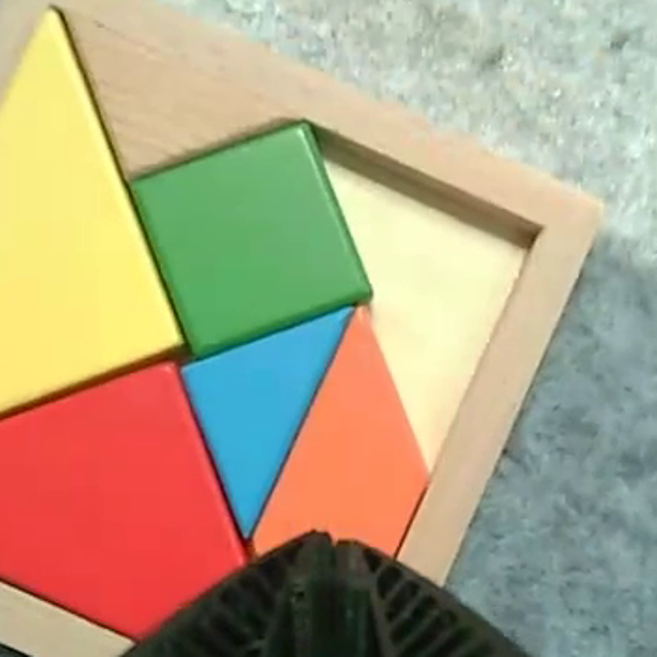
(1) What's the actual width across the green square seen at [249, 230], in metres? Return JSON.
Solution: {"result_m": 0.035}
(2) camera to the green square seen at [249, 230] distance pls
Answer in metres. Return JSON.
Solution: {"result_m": 0.156}
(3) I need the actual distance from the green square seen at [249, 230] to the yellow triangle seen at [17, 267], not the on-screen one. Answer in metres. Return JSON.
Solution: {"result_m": 0.043}
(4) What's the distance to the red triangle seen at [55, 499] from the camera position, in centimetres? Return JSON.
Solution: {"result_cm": 15.3}
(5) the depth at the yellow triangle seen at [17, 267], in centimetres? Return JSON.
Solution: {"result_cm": 15.5}
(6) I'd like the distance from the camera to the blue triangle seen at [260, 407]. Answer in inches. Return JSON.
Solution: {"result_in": 6.1}
